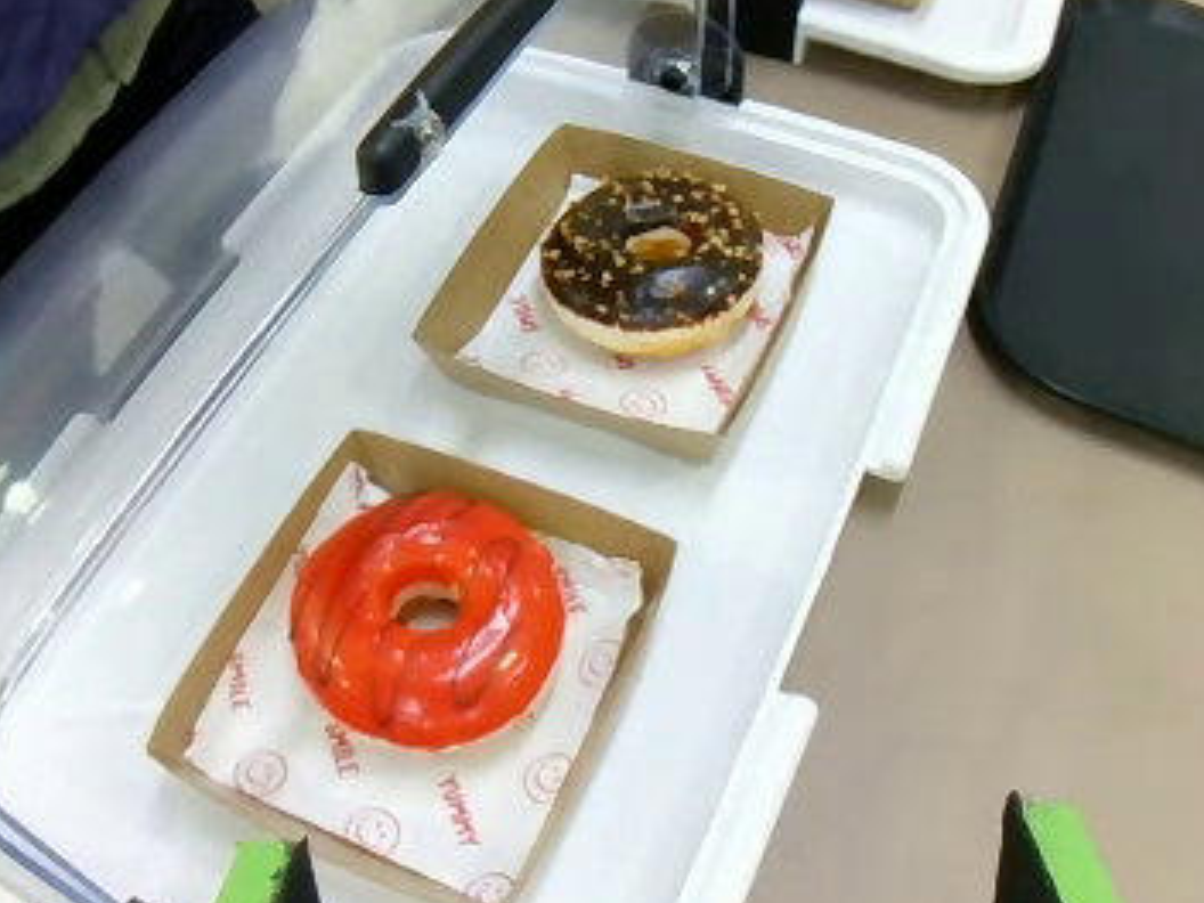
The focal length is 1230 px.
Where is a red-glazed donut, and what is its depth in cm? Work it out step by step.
Location: (415, 689)
Endpoints: (292, 622), (562, 622)
Size in the image = 562 - 292 = 270 px
Real size ≈ 9.1 cm
Depth = focal length × real size / size in the image = 1230 × 9.1 / 270 = 41.5 cm
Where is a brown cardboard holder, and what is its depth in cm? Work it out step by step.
Location: (408, 466)
Endpoints: (243, 578), (601, 748)
Size in the image = √((601 - 243)² + (748 - 578)²) = 396 px
Real size ≈ 14.0 cm
Depth = focal length × real size / size in the image = 1230 × 14.0 / 396 = 43.5 cm
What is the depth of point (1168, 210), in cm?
55.7
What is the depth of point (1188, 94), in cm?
60.9
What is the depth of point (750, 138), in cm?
55.9
